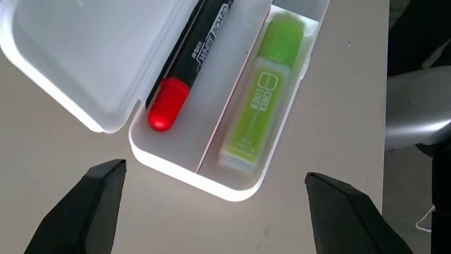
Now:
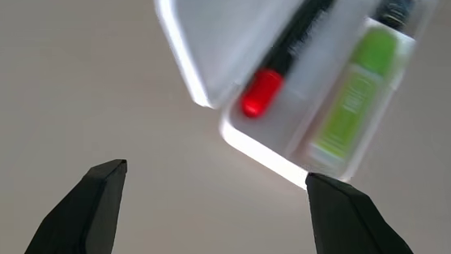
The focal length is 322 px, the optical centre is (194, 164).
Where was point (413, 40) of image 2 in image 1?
[316, 23]
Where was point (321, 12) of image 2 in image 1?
[225, 7]
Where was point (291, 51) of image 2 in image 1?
[195, 56]
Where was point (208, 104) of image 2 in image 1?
[104, 129]
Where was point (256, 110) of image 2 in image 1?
[163, 124]
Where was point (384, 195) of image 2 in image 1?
[301, 189]
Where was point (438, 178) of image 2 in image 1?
[352, 164]
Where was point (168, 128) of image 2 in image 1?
[78, 155]
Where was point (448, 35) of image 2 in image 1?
[353, 12]
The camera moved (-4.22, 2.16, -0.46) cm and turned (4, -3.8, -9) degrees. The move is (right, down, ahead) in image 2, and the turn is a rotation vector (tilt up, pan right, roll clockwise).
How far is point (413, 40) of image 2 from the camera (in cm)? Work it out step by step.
In image 1: (316, 23)
Lens distortion: small
Without the rotation = (316, 23) rotated by (-4, 3.8, 9) degrees = (357, 68)
Shift in x = 357 - 413 = -56 px
Pixels from centre = 357 - 194 = 163 px
Depth = (focal length × move right - pixels from centre × move ahead) / shift = (322 × (-4.22) - 163 × (-0.46)) / (-56) = (-1358.84 - (-74.98)) / (-56) = -1283.86 / (-56) = 22.9 cm
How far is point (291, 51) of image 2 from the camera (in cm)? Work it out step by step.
In image 1: (195, 56)
Lens distortion: small
Without the rotation = (195, 56) rotated by (-4, 3.8, 9) degrees = (231, 83)
Shift in x = 231 - 291 = -60 px
Pixels from centre = 231 - 194 = 37 px
Depth = (focal length × move right - pixels from centre × move ahead) / shift = (322 × (-4.22) - 37 × (-0.46)) / (-60) = (-1358.84 - (-17.02)) / (-60) = -1341.82 / (-60) = 22.4 cm
